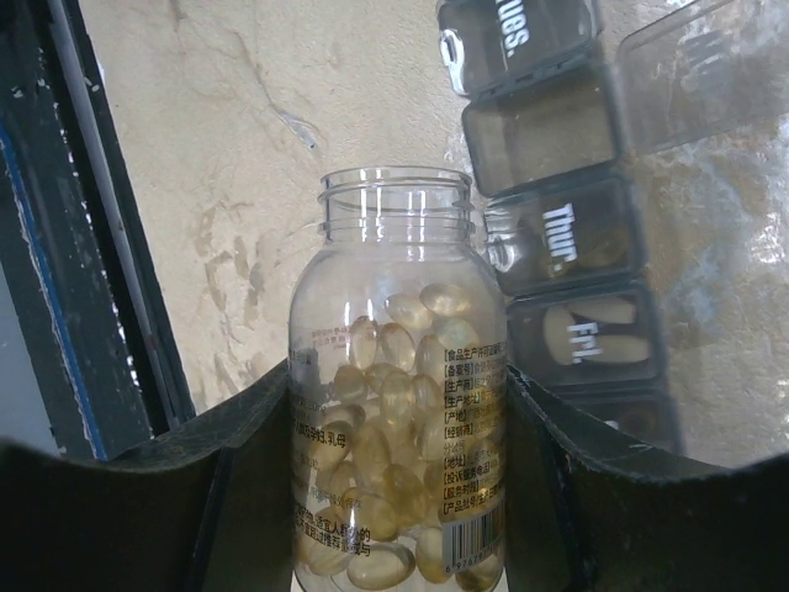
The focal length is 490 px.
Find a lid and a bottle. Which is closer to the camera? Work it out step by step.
Lid: at (497, 42), depth ≈ 14.8 cm
Bottle: at (398, 348), depth ≈ 9.8 cm
Depths: 9.8 < 14.8
Closer to the camera: bottle
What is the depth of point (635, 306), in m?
0.143
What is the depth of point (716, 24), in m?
0.121
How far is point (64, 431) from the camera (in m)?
0.325
